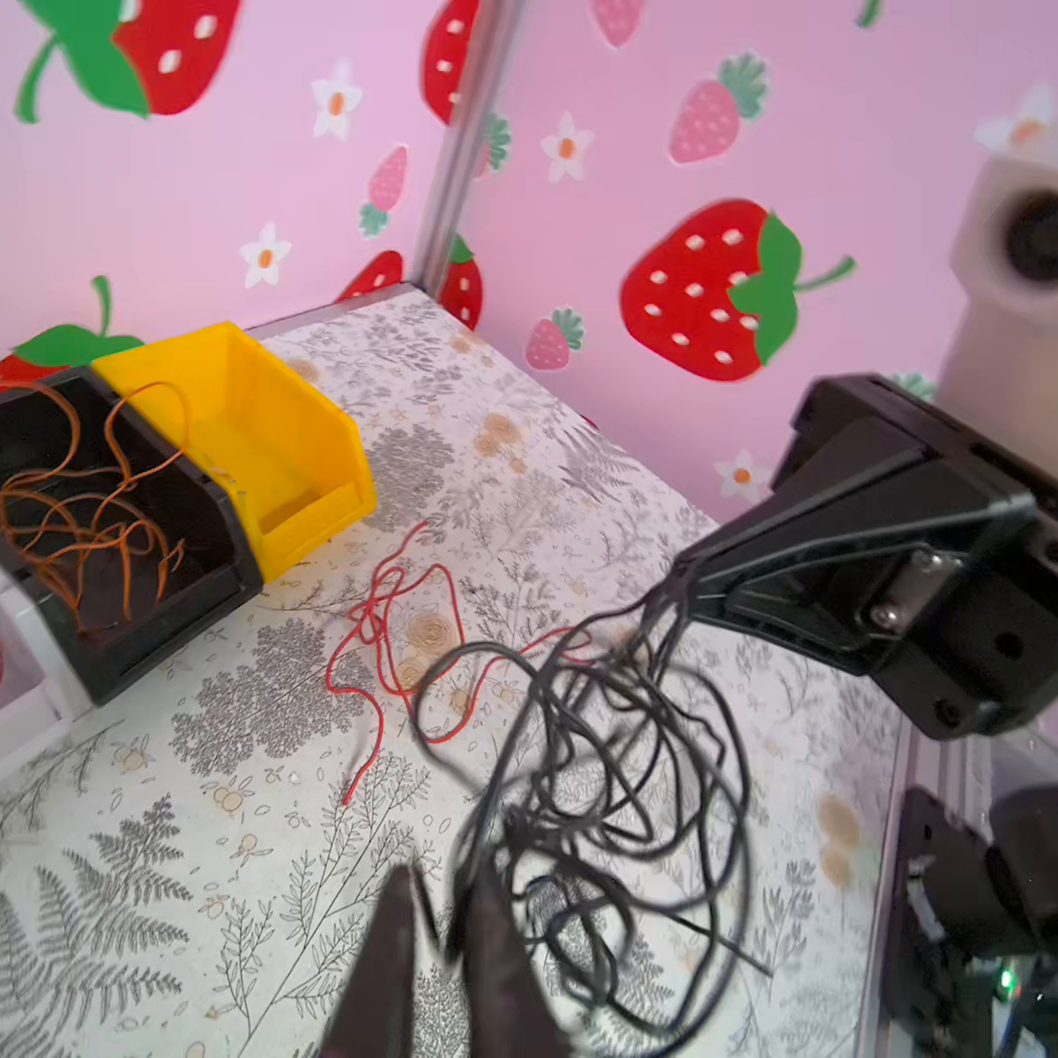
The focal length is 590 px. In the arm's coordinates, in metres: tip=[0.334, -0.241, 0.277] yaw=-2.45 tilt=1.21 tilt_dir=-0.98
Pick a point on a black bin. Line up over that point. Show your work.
Black bin: pixel (136, 659)
Where the gripper would land: (288, 1054)
Error right in the picture: about -0.117 m
Error up in the picture: about 0.164 m
Picture right, in the arm's axes = (cos(yaw), sin(yaw)) = (cos(-2.45), sin(-2.45)) = (-0.770, -0.638)
Picture up, in the arm's axes = (-sin(yaw), cos(yaw)) = (0.638, -0.770)
Move = error right * picture right + error up * picture up = -0.117 * (-0.770, -0.638) + 0.164 * (0.638, -0.770) = (0.195, -0.052) m
Target = tip + move = (0.334, -0.241) + (0.195, -0.052) = (0.529, -0.293) m
Length of the move = sqrt(0.195^2 + (-0.052)^2) = 0.202 m
Lined up before the move (within 0.02 m)? 0.202 >= 0.02, so no
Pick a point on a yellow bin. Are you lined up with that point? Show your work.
Yellow bin: pixel (301, 430)
Where the gripper would land: (288, 1054)
Error right in the picture: about -0.056 m, after correcting for the viewing angle (in raw pixels, the point is right of the landing spot)
Error up in the picture: about 0.373 m
Picture right, in the arm's axes = (cos(yaw), sin(yaw)) = (cos(-2.45), sin(-2.45)) = (-0.770, -0.638)
Picture up, in the arm's axes = (-sin(yaw), cos(yaw)) = (0.638, -0.770)
Move = error right * picture right + error up * picture up = -0.056 * (-0.770, -0.638) + 0.373 * (0.638, -0.770) = (0.281, -0.251) m
Target = tip + move = (0.334, -0.241) + (0.281, -0.251) = (0.615, -0.492) m
Length of the move = sqrt(0.281^2 + (-0.251)^2) = 0.377 m
Lined up (within 0.02 m)? 0.377 >= 0.02, so no
